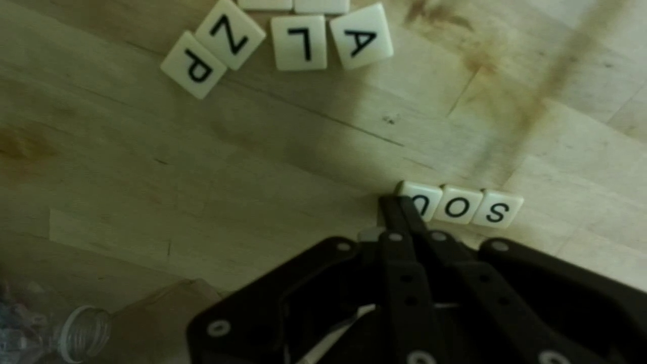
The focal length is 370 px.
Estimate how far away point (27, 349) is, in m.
0.19
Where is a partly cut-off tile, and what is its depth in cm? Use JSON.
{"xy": [499, 208], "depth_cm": 17.4}
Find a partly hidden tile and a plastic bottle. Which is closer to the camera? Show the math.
Partly hidden tile: pixel (297, 31), depth ≈ 12.9 cm
Plastic bottle: pixel (52, 331), depth ≈ 18.6 cm
Depths: 12.9 < 18.6
Answer: partly hidden tile
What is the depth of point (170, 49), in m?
0.14
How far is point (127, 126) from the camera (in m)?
0.16
